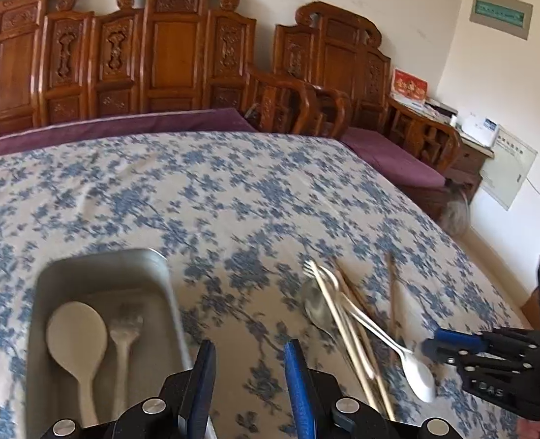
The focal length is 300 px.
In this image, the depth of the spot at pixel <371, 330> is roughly 29.5 centimeters.
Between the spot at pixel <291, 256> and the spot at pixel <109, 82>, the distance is 113.7 centimeters.
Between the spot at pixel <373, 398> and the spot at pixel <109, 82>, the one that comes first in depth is the spot at pixel <373, 398>.
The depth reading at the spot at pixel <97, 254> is 24.0 centimeters.
